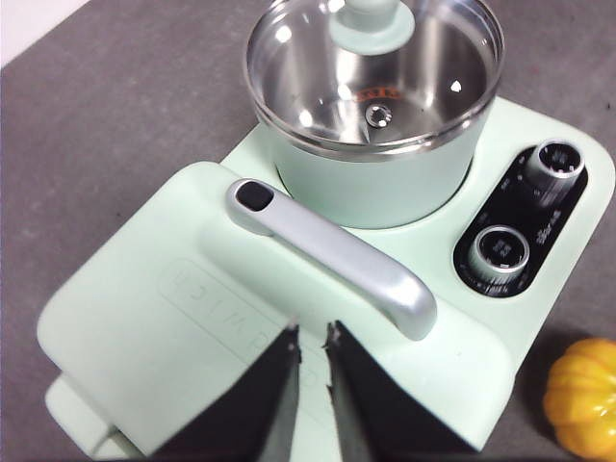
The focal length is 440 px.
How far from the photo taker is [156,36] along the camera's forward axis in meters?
0.529

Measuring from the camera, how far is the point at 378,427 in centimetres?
7.3

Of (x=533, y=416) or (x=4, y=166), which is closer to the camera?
(x=533, y=416)

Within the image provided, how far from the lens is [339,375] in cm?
9.7

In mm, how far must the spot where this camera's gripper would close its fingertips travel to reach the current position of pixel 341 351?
24

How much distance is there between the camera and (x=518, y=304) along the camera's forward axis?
0.278 metres

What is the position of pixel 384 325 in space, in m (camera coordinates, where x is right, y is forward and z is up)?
(0.039, 0.247, -0.053)

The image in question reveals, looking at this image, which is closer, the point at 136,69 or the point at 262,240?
the point at 262,240

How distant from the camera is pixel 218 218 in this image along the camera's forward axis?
293 millimetres

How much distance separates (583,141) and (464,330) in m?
0.192

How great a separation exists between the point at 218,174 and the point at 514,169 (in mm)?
216

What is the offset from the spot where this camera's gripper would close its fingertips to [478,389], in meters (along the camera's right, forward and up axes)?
(0.083, 0.103, -0.052)

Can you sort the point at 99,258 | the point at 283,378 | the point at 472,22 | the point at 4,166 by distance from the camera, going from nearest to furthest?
the point at 283,378
the point at 472,22
the point at 99,258
the point at 4,166

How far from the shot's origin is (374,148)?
0.237 m

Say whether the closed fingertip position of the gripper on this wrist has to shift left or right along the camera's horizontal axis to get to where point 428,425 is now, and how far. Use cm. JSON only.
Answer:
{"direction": "right", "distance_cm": 1.8}

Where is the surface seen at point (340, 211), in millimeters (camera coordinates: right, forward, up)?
(17, 301, 14)

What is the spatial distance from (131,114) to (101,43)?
13.4cm

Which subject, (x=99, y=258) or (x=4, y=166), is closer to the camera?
(x=99, y=258)

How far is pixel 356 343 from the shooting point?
10.5 centimetres

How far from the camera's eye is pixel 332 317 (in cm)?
25.2

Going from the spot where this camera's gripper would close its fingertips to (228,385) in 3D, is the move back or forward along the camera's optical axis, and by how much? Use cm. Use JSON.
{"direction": "forward", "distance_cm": 11.9}

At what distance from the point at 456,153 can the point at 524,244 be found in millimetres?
73

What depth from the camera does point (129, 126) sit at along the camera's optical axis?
1.524 ft

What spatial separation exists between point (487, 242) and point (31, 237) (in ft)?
1.311

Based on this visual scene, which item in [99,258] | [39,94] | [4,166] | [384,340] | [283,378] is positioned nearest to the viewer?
[283,378]

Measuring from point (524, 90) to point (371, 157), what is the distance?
27.1 cm

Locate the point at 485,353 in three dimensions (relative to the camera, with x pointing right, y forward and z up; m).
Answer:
(0.091, 0.234, -0.065)
